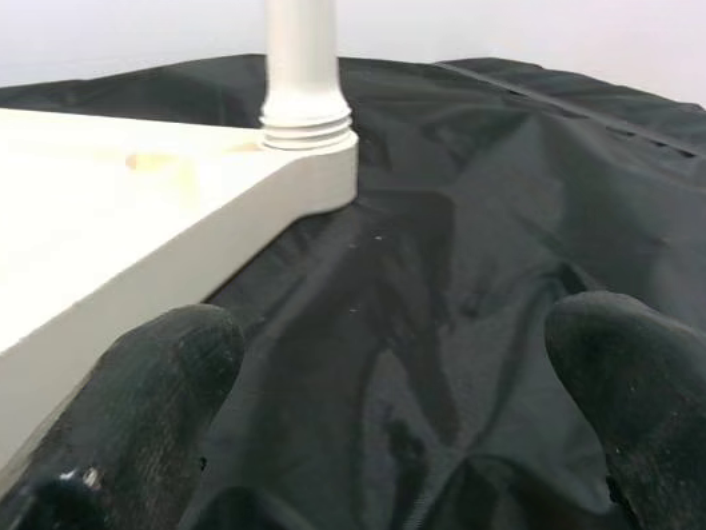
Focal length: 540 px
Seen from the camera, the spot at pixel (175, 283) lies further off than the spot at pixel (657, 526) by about 12.2 cm.
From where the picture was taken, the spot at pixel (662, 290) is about 19.9 cm away.
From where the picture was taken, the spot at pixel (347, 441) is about 13.8 cm away.
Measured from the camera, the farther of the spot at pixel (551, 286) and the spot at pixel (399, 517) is the spot at pixel (551, 286).
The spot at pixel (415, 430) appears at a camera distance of 14.0 cm.
